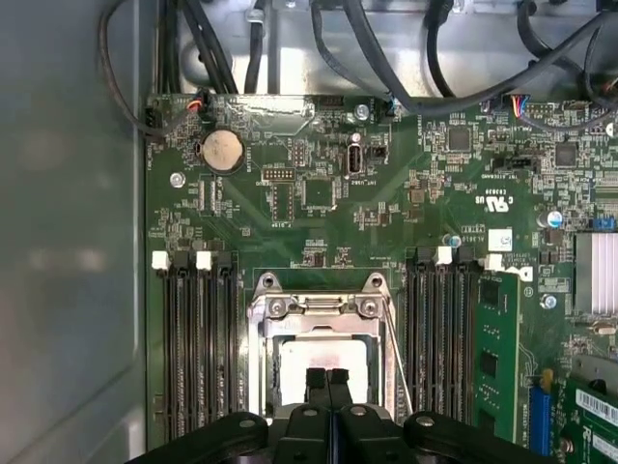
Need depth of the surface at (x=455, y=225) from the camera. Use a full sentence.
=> The surface at (x=455, y=225) is at a depth of 0.201 metres.
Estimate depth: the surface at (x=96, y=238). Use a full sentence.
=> The surface at (x=96, y=238) has a depth from the camera of 0.152 metres.
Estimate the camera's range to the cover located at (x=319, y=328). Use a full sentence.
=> The cover located at (x=319, y=328) appears at a camera distance of 0.191 metres.
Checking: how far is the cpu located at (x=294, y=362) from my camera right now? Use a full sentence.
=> The depth of the cpu located at (x=294, y=362) is 0.190 metres.
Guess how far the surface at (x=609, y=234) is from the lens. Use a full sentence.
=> The estimated depth of the surface at (x=609, y=234) from the camera is 0.196 metres.
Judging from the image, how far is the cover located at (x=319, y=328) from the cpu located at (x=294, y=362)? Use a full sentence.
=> The 3D distance between the cover located at (x=319, y=328) and the cpu located at (x=294, y=362) comes to 0.021 metres.
